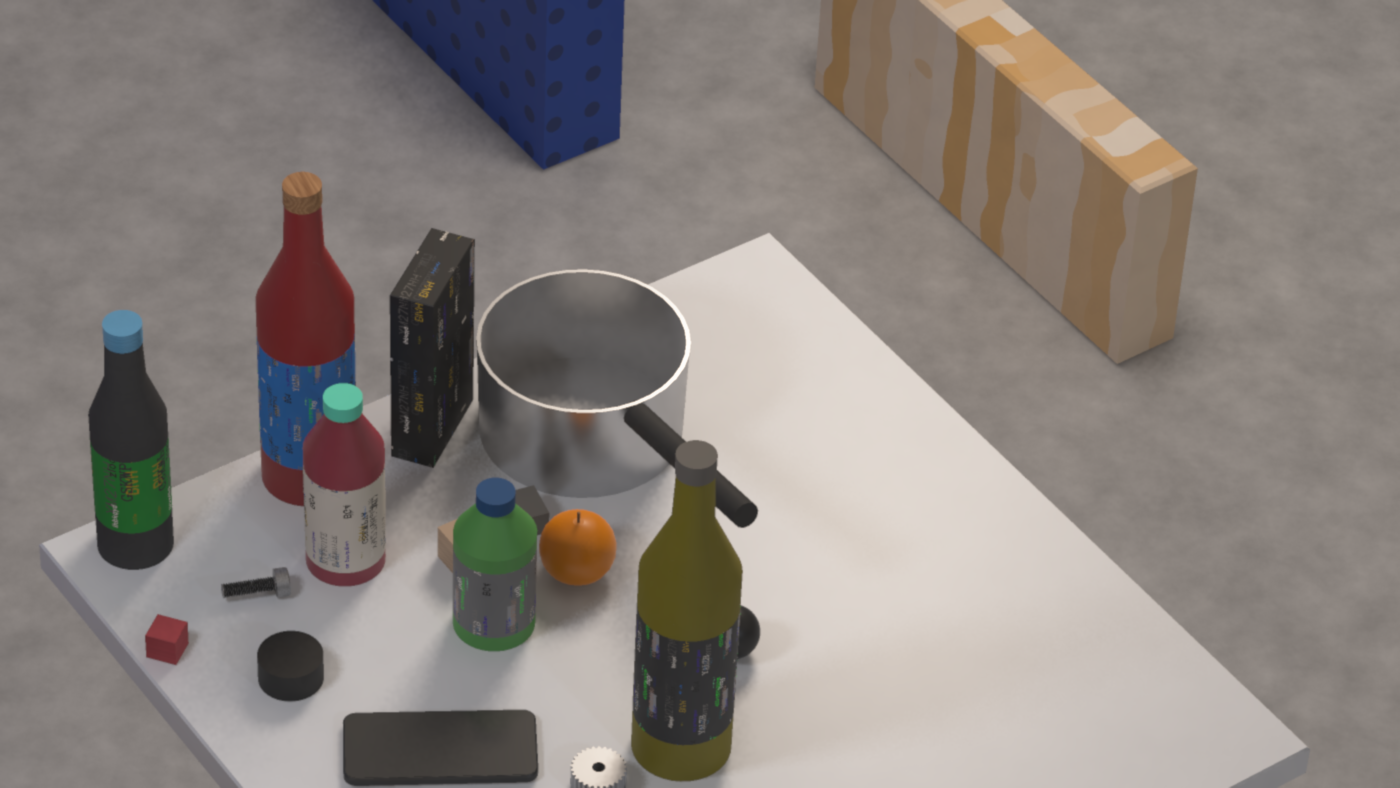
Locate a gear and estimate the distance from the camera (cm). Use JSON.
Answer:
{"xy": [598, 769], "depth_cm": 344.8}

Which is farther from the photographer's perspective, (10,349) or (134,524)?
(10,349)

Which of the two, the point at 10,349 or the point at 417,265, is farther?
the point at 10,349

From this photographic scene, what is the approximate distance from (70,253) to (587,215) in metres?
0.56

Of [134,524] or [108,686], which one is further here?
[108,686]

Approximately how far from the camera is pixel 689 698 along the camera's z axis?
3398 millimetres

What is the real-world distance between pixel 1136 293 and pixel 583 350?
119.7 centimetres

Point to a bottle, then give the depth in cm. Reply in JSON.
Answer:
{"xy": [494, 570], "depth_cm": 349.1}

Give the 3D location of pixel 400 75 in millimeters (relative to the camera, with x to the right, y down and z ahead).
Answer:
(-338, -360, 5223)

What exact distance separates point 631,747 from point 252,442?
1371 mm

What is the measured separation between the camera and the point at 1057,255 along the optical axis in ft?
16.16

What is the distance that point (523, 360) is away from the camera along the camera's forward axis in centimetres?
377.5

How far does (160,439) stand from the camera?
11.567ft

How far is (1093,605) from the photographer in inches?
142.23

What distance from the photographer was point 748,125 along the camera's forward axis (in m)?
5.18

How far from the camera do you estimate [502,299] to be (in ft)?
12.17

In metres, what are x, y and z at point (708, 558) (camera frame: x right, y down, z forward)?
(0.006, 0.118, 3.323)

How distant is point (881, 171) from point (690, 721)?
1.80 metres

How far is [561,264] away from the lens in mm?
4995
